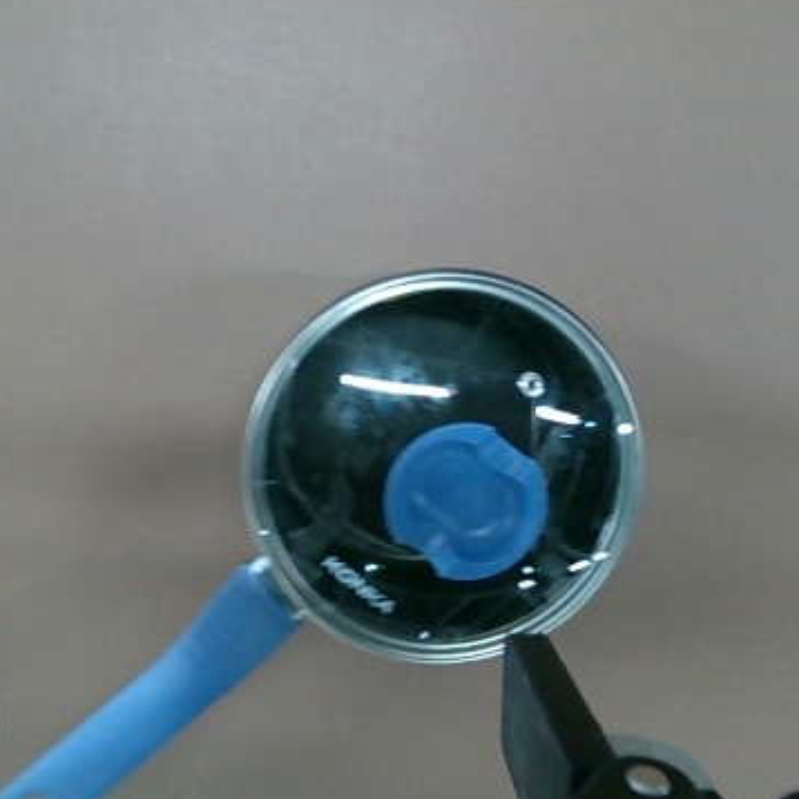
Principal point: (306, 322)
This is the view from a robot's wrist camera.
Question: Express the blue knob's location in a fingertip-centered frame whose axes match the camera (x right, y down, z forward). Units: centimetres.
Answer: (7.1, 0.4, 16.6)

Question: from the fingertips to the lid, what's the x, y, z offset in centimetres? axes are x right, y down, z forward.
Answer: (6.2, -1.8, 15.9)

